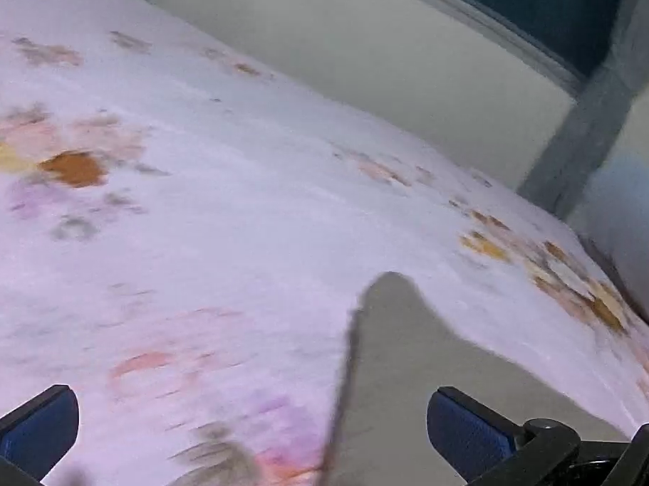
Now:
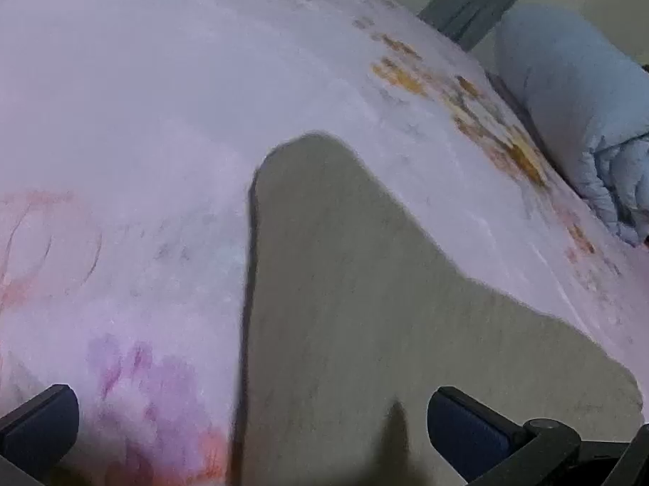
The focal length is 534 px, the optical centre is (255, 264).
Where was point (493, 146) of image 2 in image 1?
[571, 299]
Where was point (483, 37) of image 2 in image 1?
[576, 203]
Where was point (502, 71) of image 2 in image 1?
[592, 232]
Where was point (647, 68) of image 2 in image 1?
out of view
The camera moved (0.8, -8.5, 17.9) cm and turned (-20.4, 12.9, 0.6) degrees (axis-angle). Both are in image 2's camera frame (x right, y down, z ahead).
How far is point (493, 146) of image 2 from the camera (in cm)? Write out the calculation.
Same point in image 1: (571, 299)
Lens distortion: too large to triangulate
Estimated depth ≈ 68.9 cm
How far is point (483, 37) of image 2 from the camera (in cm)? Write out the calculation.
Same point in image 1: (576, 203)
Lens distortion: too large to triangulate
Estimated depth ≈ 162.1 cm
